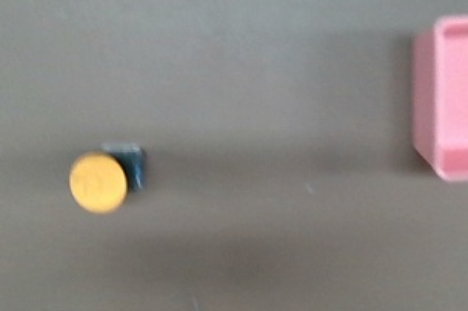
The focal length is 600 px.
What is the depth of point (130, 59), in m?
0.466
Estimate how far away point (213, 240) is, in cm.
49.1
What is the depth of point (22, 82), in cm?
47.0
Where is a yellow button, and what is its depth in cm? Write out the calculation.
Position in the image: (99, 183)
Edges: (98, 153), (98, 213)
Apparent span = 213 − 153 = 60 px
Actual span ≈ 4.1 cm
Distance from the camera = focal length × actual span / apparent span = 600 × 4.1 / 60 = 41.0 cm
